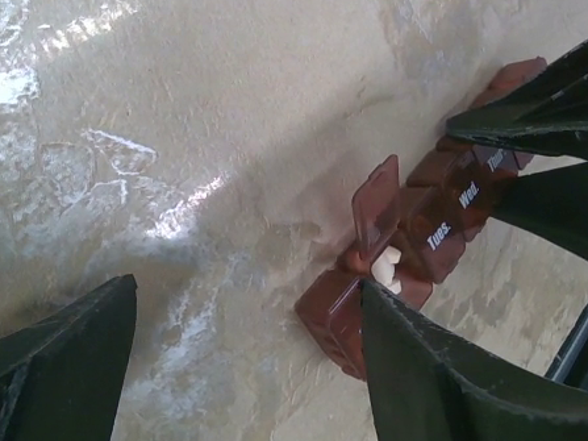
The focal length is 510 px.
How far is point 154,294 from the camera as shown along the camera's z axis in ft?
0.571

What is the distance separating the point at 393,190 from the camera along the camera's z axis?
0.206 meters

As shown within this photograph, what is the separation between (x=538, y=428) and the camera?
0.177 ft

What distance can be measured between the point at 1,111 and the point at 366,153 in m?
0.147

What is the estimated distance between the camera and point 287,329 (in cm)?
21.1

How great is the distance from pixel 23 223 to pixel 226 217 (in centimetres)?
6.9

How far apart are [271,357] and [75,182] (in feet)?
0.336

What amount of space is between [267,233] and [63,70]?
9.3cm

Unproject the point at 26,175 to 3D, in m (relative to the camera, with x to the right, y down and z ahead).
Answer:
(-0.079, -0.013, 0.147)

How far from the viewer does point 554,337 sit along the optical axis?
35.6cm

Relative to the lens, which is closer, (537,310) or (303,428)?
(303,428)

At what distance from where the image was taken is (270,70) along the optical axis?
19.7 centimetres

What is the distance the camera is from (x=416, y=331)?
105 mm

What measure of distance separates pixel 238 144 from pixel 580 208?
159 mm

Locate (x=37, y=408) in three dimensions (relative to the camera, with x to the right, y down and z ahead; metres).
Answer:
(-0.043, 0.032, 0.084)

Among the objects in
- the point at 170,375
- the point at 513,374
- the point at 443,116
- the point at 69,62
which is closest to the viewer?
the point at 513,374

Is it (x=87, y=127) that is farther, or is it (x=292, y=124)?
(x=292, y=124)

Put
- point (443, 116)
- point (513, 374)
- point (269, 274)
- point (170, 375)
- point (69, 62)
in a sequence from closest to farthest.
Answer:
point (513, 374) → point (69, 62) → point (170, 375) → point (269, 274) → point (443, 116)

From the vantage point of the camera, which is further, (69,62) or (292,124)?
(292,124)

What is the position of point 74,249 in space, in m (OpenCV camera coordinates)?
(-0.068, 0.009, 0.157)

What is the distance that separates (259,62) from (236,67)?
0.036ft

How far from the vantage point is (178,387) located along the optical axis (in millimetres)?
182

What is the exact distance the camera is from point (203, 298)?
0.186m
